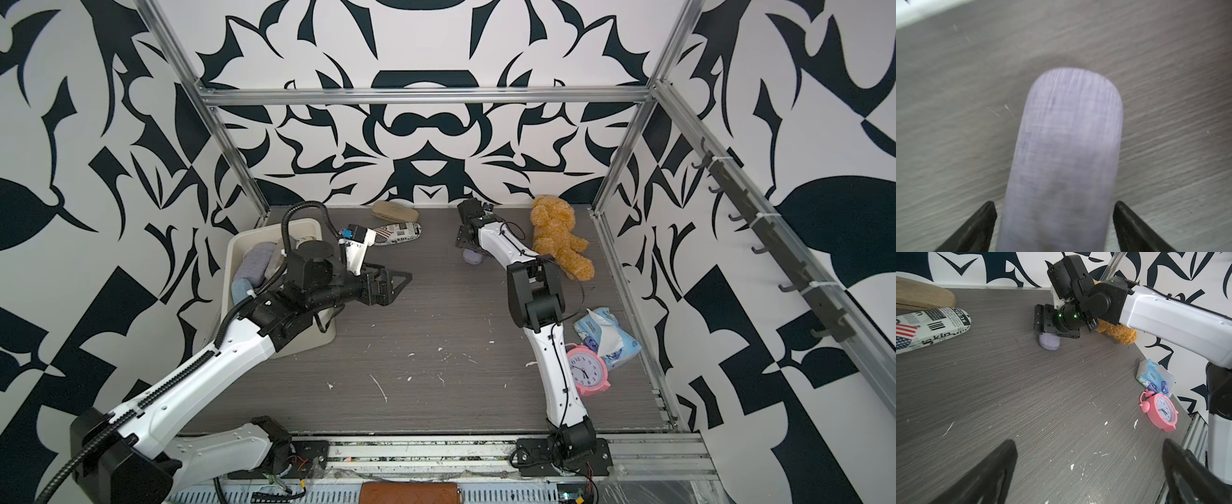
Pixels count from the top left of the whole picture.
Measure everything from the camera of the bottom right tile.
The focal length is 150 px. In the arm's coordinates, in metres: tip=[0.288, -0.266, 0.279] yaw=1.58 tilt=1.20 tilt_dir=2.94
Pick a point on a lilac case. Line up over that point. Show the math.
Lilac case: pixel (1049, 342)
Spot straight below the gripper: (1019, 478)
Offset right in the picture ≈ 0.001 m
Offset up in the picture ≈ 0.301 m
Picture right, in the arm's axes = (cos(yaw), sin(yaw)) = (cos(1.58), sin(1.58)) = (-0.009, 1.000)
Picture up, in the arm's axes = (-sin(yaw), cos(yaw)) = (-1.000, -0.009)
Move = offset right × picture right + offset up × picture up = 0.001 × (-0.009, 1.000) + 0.301 × (-1.000, -0.009) = (-0.301, -0.002) m
Target = tip + move = (0.288, -0.266) + (-0.301, -0.002) = (-0.013, -0.268) m
Length of the move = √((-0.301)² + (-0.002)²) = 0.301 m
Lined up before the move (within 0.02 m)? 0.301 ≥ 0.02, so no
